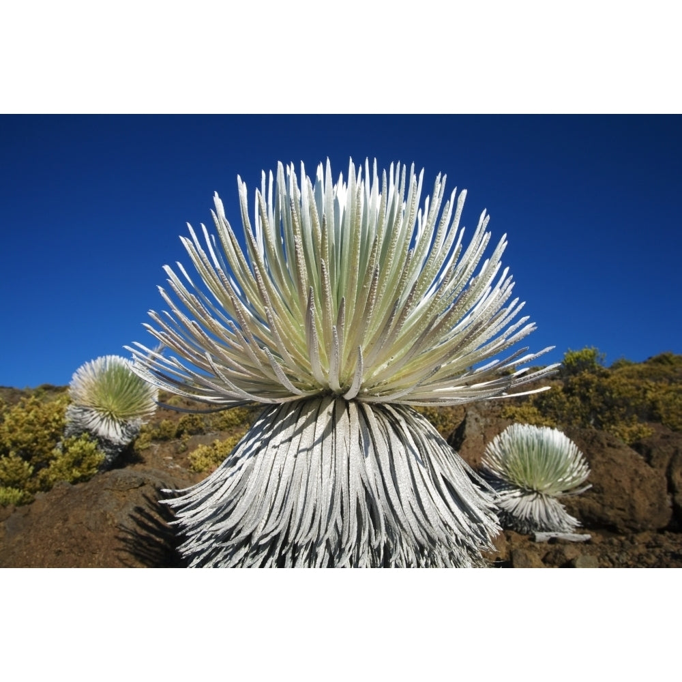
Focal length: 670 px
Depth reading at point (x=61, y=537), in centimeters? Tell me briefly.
126.8 cm, roughly.

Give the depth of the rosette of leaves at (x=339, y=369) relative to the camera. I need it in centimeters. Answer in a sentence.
That's 97.3 cm.

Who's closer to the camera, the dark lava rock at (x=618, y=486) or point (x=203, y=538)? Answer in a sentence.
Point (x=203, y=538) is closer to the camera.

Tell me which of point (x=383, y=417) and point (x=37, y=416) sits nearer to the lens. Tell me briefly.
Point (x=383, y=417), it seems.

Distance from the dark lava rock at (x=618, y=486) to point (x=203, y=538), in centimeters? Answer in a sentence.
That's roughly 147.2 cm.

